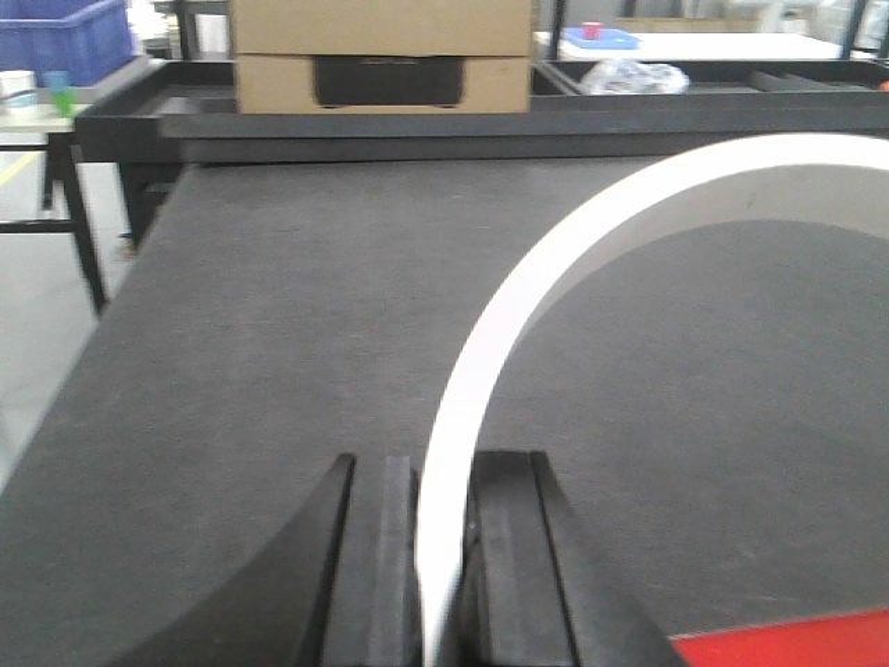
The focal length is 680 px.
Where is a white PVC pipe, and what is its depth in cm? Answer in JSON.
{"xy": [823, 179], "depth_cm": 14.3}
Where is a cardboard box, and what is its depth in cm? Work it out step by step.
Location: (313, 56)
Edges: (236, 56), (528, 56)
Size in pixels = 528 − 236 = 292 px
Actual size ≈ 45.2 cm
Depth = focal length × actual size / size in pixels = 680 × 45.2 / 292 = 105.3 cm
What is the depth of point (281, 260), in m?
0.82
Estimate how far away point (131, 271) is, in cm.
78.1
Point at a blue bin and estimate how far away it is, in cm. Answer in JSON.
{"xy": [81, 38], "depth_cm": 167.8}
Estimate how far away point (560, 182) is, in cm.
106.6
